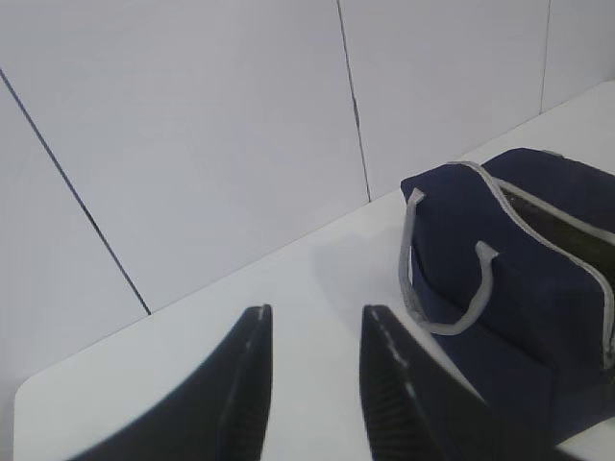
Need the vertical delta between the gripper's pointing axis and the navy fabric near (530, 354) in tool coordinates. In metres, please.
down: 0.167 metres
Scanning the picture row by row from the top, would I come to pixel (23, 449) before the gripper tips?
no
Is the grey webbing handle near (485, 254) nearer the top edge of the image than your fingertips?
yes
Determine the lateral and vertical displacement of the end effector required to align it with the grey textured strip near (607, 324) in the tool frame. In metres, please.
right: 0.215 metres and down: 0.126 metres
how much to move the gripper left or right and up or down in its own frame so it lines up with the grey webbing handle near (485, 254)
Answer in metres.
right: 0.140 metres and down: 0.095 metres
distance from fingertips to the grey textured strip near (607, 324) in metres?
about 0.316 metres
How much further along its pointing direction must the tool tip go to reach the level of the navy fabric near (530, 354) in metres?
about 0.214 metres
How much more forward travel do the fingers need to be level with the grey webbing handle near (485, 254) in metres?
about 0.247 metres
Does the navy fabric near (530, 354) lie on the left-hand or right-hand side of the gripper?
right
